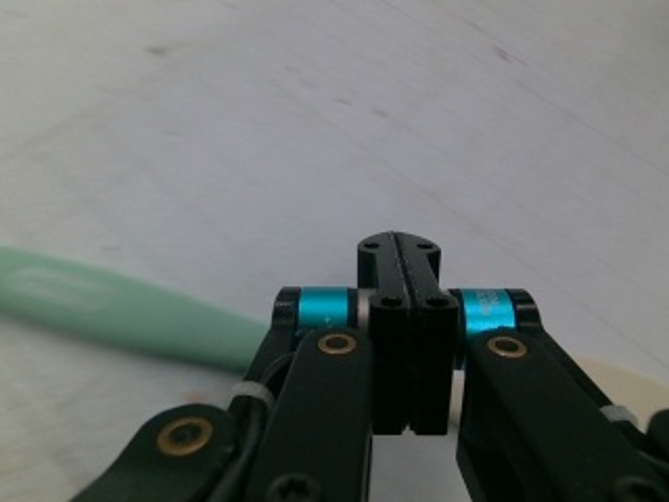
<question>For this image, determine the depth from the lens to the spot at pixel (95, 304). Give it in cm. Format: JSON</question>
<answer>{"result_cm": 12.1}</answer>
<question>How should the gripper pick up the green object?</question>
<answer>Open the jaws, then grasp across its narrow width.</answer>
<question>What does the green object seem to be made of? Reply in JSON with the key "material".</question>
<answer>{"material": "plastic"}</answer>
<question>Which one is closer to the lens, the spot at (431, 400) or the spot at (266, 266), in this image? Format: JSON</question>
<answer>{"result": "spot at (431, 400)"}</answer>
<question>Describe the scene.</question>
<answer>A black gripper with bright blue cylindrical parts points out over a pale, lightly marked surface, its jaws closed. A smooth, light green, elongated object comes in from the left and passes behind the gripper. Part of a cream-coloured object shows behind the gripper on the right.</answer>
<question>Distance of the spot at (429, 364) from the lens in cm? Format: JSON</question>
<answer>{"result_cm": 7.6}</answer>
